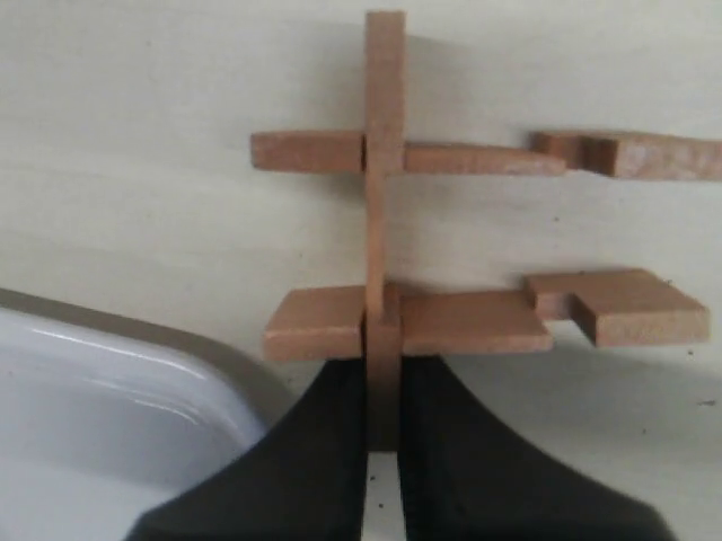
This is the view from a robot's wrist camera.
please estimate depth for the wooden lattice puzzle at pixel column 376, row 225 Roughly 3.7 in from the viewpoint.
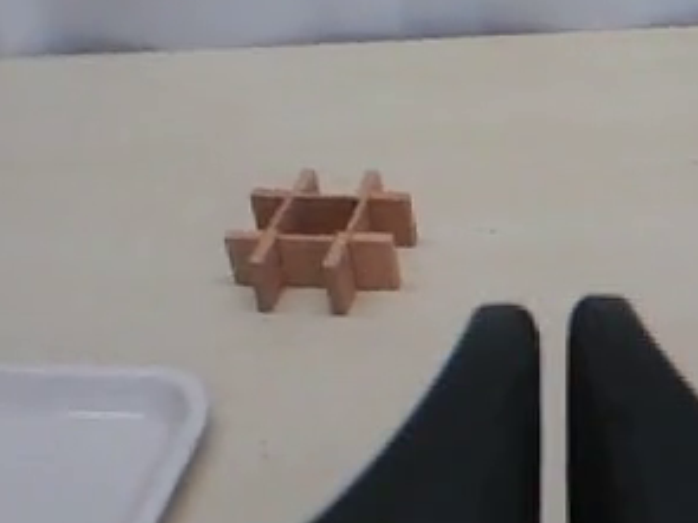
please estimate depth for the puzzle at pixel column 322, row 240 Roughly 19.7 in from the viewpoint.
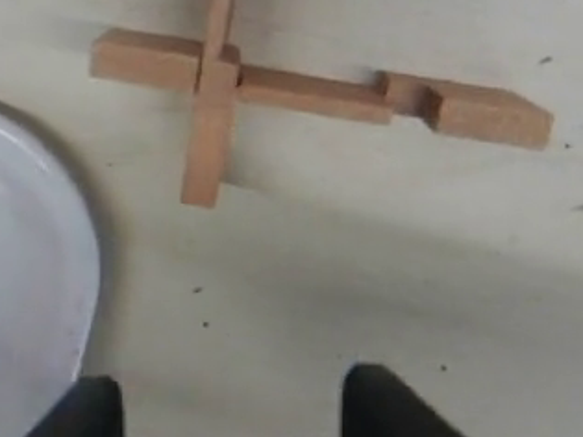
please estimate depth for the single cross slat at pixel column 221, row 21 Roughly 5.7 in from the viewpoint.
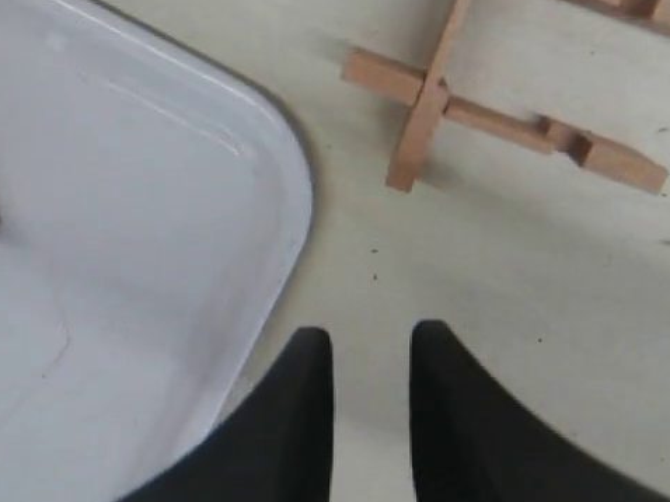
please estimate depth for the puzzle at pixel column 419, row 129 Roughly 5.9 in from the viewpoint.
